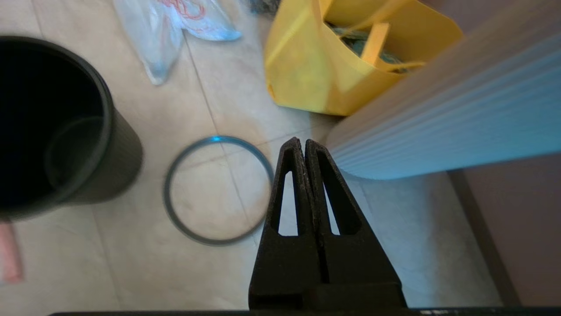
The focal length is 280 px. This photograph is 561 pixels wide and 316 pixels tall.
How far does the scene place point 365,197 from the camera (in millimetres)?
741

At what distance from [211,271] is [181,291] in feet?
0.242

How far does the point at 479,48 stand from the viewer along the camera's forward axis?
0.263 metres

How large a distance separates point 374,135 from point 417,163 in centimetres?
7.7

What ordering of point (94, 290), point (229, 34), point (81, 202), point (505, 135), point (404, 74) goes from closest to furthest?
point (505, 135) → point (404, 74) → point (81, 202) → point (94, 290) → point (229, 34)

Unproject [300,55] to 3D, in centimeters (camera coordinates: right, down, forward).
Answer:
(4.2, -20.9, 58.0)

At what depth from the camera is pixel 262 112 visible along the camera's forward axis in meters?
0.720

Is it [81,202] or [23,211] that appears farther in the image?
[81,202]

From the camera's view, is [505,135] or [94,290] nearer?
[505,135]

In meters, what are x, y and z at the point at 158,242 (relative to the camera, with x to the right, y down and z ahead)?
(-0.271, 0.190, 0.631)

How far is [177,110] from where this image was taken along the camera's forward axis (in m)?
0.681

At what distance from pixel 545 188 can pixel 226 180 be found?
699 mm

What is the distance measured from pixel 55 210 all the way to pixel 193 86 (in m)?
0.406

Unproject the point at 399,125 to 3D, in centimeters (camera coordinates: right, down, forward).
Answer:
(16.1, -4.4, 38.0)

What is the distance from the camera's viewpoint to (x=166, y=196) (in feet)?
2.125

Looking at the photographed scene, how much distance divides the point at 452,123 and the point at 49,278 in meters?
0.770

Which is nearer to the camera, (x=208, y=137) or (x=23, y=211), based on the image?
(x=23, y=211)

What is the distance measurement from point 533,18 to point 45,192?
76.6cm

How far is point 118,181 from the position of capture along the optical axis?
0.537m

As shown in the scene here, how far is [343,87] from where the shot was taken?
0.514m

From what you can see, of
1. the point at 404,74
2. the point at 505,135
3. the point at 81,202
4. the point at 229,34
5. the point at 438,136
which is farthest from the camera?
the point at 229,34

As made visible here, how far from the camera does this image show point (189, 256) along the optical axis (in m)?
0.638

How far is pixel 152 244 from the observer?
2.059 ft
